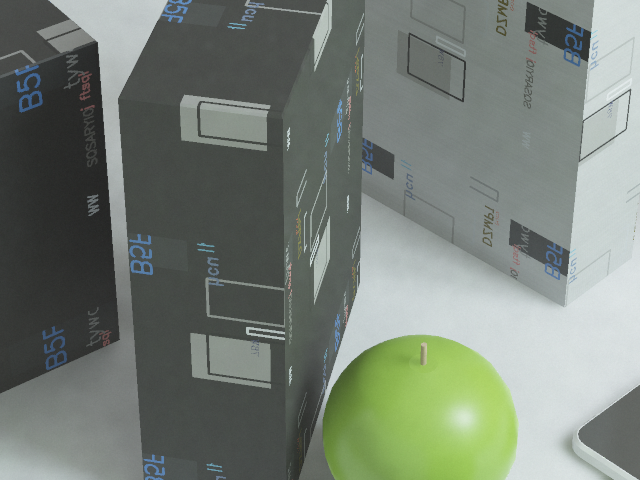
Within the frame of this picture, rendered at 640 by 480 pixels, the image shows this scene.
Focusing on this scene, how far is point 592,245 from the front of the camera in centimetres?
100.3

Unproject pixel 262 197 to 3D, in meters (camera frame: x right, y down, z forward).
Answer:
(-0.022, -0.016, 0.796)

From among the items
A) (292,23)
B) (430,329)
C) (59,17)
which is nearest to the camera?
(292,23)

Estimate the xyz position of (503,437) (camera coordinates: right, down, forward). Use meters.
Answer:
(0.075, 0.081, 0.863)

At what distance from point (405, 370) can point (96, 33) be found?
0.411 metres

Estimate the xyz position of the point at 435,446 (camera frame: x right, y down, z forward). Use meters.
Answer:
(0.046, 0.083, 0.848)

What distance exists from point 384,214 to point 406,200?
0.053 ft

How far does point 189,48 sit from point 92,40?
0.093m

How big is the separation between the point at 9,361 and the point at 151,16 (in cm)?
32.1

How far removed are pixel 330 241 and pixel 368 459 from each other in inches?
4.31

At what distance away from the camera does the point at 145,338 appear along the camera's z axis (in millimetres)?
854

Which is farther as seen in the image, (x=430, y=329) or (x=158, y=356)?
(x=430, y=329)

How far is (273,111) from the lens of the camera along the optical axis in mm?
775

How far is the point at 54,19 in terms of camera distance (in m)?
0.900

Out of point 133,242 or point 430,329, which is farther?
point 430,329

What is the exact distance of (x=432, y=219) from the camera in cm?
105.1

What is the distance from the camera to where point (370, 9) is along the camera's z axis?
39.80 inches

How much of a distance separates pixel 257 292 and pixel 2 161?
13.8 cm

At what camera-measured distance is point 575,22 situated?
3.010 feet

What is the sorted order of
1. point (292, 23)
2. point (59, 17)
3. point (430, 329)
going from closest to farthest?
point (292, 23) < point (59, 17) < point (430, 329)

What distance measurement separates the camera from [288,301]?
835mm

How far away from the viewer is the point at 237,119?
777mm

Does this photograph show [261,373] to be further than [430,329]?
No
